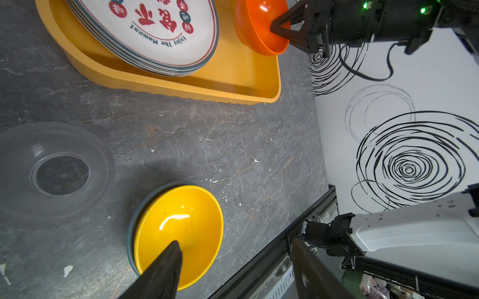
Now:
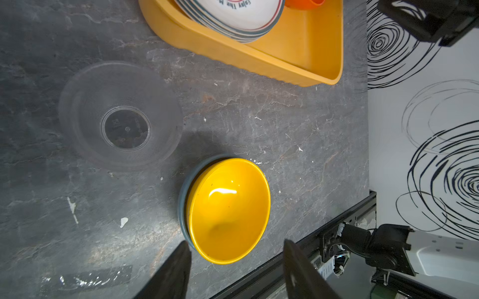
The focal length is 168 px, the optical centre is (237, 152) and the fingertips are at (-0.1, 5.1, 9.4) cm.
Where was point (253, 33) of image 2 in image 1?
[190, 67]
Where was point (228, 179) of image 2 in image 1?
[179, 205]
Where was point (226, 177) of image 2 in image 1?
[177, 204]
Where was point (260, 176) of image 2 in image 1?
[210, 197]
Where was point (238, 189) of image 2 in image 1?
[191, 212]
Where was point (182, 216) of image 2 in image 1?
[130, 253]
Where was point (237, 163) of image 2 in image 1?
[184, 190]
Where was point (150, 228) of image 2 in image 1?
[101, 270]
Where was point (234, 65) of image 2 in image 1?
[178, 96]
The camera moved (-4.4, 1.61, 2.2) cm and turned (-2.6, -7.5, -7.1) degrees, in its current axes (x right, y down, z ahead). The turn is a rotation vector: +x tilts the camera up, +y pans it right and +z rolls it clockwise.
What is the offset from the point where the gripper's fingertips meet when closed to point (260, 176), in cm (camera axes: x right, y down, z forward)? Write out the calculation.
Same point in image 1: (210, 197)
Lens distortion: small
Corrected for the turn = (210, 197) rotated by (2.6, 7.5, 7.1) degrees = (228, 186)
Shift in x = 228 − 260 = -32 px
Pixels from centre = 228 − 237 = -9 px
Depth = (focal length × move right − pixels from centre × move ahead) ÷ shift = (168 × (-4.4) − (-9) × 2.2) ÷ (-32) = (-739.2 − (-19.8)) ÷ (-32) = -719.4 ÷ (-32) = 22.5 cm
Right of the camera ≈ 3.1 cm
Down from the camera ≈ 3.0 cm
From the fingertips = (right, down, depth) − fingertips = (3.1, 3.0, 22.5) − (-0.1, 5.1, 9.4) = (3.2, -2.1, 13.1) cm
Between the fingers? no
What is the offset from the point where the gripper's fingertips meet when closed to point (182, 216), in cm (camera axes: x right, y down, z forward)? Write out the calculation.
Same point in image 1: (130, 253)
Lens distortion: small
Corrected for the turn = (130, 253) rotated by (2.6, 7.5, 7.1) degrees = (151, 225)
Shift in x = 151 − 182 = -31 px
Pixels from centre = 151 − 237 = -86 px
Depth = (focal length × move right − pixels from centre × move ahead) ÷ shift = (168 × (-4.4) − (-86) × 2.2) ÷ (-31) = (-739.2 − (-189.2)) ÷ (-31) = -550 ÷ (-31) = 17.7 cm
Right of the camera ≈ -5.8 cm
Down from the camera ≈ 6.4 cm
From the fingertips = (right, down, depth) − fingertips = (-5.8, 6.4, 17.7) − (-0.1, 5.1, 9.4) = (-5.7, 1.3, 8.3) cm
Between the fingers? no
